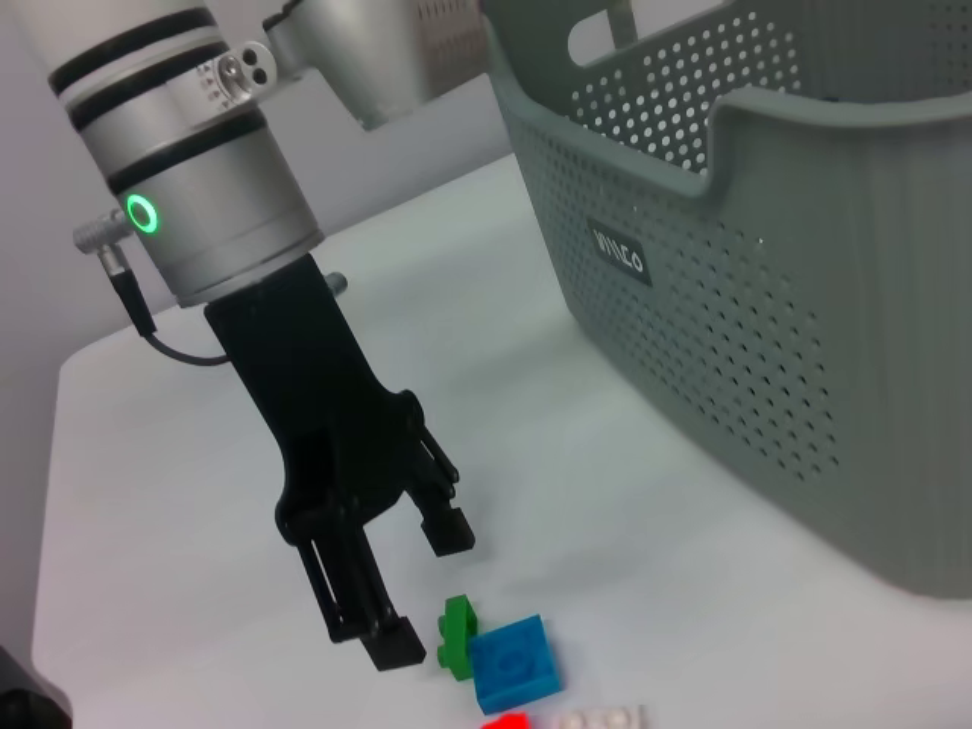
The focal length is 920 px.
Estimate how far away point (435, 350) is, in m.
0.602
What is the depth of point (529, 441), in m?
0.490
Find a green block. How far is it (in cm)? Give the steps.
Location: (454, 635)
Edges: (455, 679), (460, 596)
Size in pixels = sqrt((460 - 455)**2 + (679 - 596)**2) = 83 px
Actual size ~ 3.4 cm
Distance from the camera = focal length * actual size / size in pixels = 920 * 3.4 / 83 = 37.7 cm
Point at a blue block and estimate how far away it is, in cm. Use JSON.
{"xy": [514, 665], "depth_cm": 36.0}
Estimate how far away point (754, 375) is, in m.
0.343
